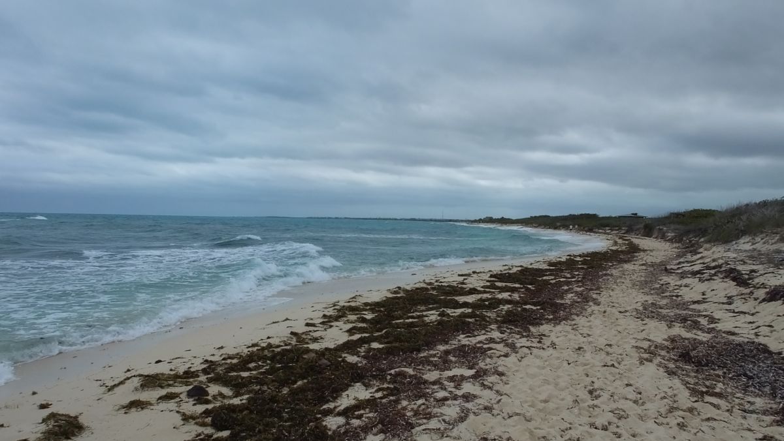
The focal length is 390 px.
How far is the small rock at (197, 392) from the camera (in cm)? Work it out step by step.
Edge pixels: (186, 393), (209, 391)
Physical span ≈ 27.7 cm
Apparent span = √((209 − 186)² + (393 − 391)²) = 23 px
Depth = focal length × physical span ÷ apparent span = 390 × 27.7 ÷ 23 = 469.7 cm
